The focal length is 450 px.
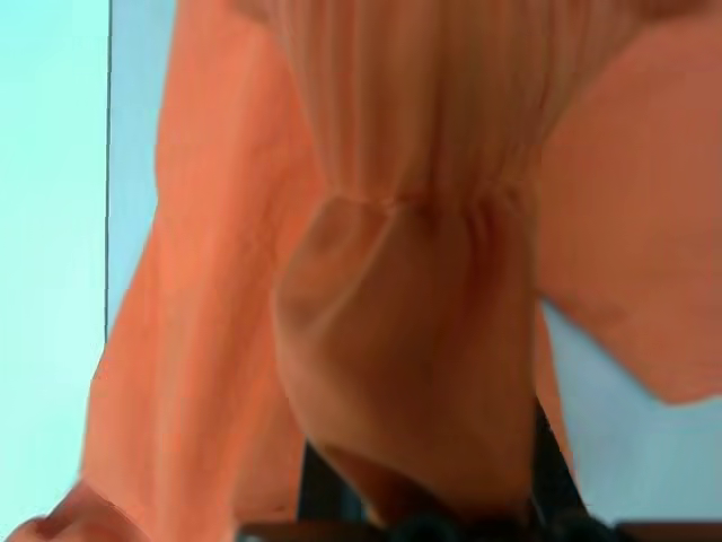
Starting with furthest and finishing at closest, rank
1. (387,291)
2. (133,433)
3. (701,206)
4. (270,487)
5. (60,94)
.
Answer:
(60,94) → (133,433) → (270,487) → (701,206) → (387,291)

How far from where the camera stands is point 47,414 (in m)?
0.198

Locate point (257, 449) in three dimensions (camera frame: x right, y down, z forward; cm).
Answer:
(-2.7, 4.7, 11.9)

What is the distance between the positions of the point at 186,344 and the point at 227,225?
0.135ft

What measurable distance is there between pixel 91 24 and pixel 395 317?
9.83 inches

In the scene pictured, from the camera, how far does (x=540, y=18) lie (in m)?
0.078

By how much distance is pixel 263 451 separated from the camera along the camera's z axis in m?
0.118

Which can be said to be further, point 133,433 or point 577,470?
point 133,433

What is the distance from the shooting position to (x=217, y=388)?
0.132 m

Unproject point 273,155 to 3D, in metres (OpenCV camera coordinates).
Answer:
(-0.022, -0.030, 0.114)

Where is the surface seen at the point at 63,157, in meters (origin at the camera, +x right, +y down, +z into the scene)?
(-0.145, -0.057, 0.217)

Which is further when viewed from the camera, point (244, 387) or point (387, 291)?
point (244, 387)

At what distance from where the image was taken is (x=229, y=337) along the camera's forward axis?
0.130 m

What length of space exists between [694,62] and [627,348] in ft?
0.222

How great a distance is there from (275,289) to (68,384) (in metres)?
0.160

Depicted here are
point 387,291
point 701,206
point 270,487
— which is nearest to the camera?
point 387,291

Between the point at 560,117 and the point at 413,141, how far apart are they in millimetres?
39

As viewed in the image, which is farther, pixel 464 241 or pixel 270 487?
pixel 270 487

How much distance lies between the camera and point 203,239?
0.139 m

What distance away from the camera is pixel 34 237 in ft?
0.708

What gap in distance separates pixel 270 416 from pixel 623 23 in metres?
0.118

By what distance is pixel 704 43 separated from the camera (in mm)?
87

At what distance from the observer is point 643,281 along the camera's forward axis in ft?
0.332
